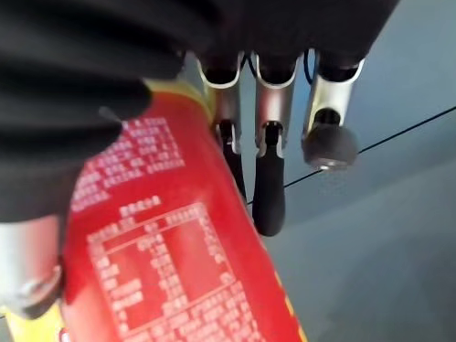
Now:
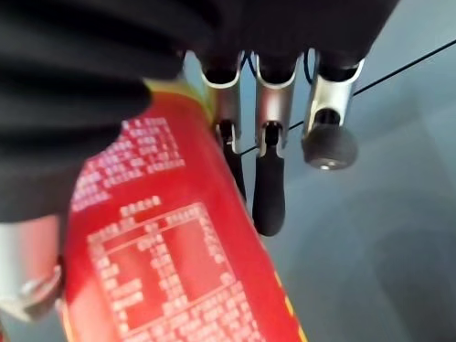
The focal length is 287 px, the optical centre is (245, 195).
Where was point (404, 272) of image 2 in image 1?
[453, 294]
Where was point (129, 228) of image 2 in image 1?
moved
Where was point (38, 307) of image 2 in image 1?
on the gripper
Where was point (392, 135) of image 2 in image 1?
[445, 168]
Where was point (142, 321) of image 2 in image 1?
moved
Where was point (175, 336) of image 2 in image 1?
moved
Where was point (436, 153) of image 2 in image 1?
out of view
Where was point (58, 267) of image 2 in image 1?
on the gripper
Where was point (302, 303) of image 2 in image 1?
[354, 314]
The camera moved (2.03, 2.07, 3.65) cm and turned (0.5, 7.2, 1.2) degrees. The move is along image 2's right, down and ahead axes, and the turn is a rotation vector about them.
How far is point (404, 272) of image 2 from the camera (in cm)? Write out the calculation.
Same point in image 1: (453, 294)
Lens distortion: small
Corrected for the turn = (453, 294) rotated by (-0.5, -7.2, -1.2) degrees = (405, 285)
Shift in y = 285 − 272 = 13 px
Pixels from centre = 285 − 195 = 90 px
Depth = (focal length × move down − pixels from centre × move ahead) ÷ shift = (287 × 2.07 − 90 × 3.65) ÷ 13 = (594.09 − 328.5) ÷ 13 = 265.59 ÷ 13 = 20.4 cm
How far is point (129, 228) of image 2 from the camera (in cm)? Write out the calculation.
Same point in image 1: it moved, so can't triangulate
Depth by eye ≈ 7.7 cm
